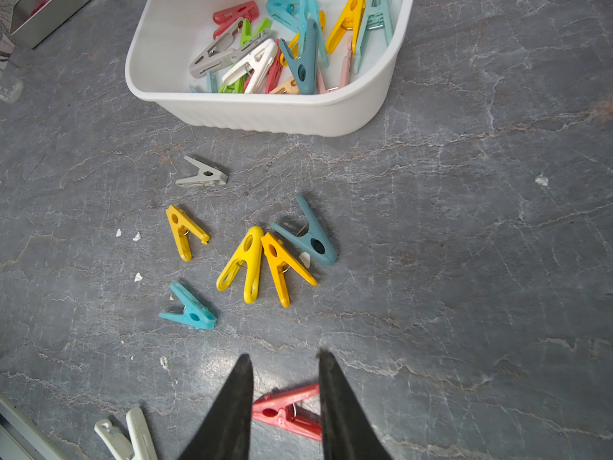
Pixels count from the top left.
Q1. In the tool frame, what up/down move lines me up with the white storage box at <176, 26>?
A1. up: 13.9 centimeters

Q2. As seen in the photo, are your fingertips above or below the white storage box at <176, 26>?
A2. below

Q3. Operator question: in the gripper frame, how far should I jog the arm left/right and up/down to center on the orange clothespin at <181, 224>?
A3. left: 9.6 centimeters / down: 2.4 centimeters

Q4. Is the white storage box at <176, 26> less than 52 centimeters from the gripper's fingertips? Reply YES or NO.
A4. YES

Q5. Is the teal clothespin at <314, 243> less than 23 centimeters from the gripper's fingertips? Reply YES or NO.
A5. YES

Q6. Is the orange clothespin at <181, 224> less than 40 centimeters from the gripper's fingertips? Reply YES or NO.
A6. YES

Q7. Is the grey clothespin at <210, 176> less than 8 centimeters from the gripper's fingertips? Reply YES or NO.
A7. NO

